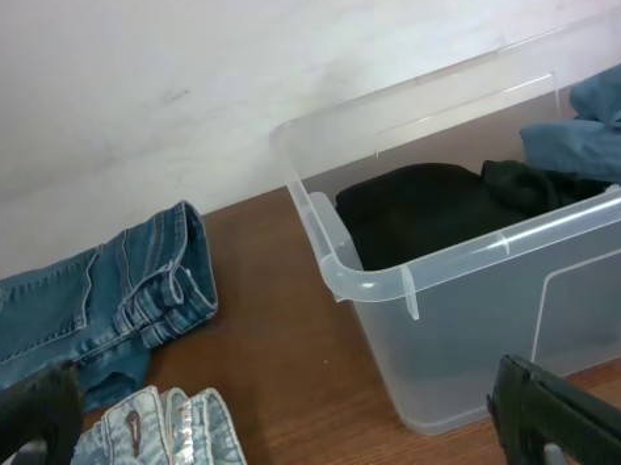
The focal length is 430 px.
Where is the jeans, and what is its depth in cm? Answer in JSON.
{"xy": [168, 430], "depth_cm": 25.9}
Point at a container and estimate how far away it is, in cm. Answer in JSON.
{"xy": [577, 287], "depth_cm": 20.8}
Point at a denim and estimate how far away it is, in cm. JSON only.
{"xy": [87, 311], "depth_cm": 40.7}
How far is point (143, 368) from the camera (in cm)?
36.4
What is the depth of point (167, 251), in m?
0.429
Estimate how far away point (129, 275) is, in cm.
42.6
